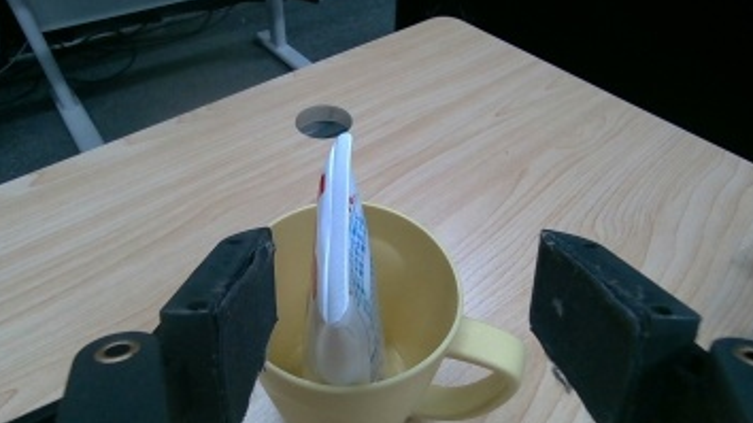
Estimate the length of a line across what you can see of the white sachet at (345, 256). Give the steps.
True size ≈ 7.9 cm
Opposite edges: (345, 132), (345, 383)
Size in pixels = 383 - 132 = 251 px
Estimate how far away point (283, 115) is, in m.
0.408
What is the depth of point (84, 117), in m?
1.405
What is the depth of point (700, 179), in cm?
37.2
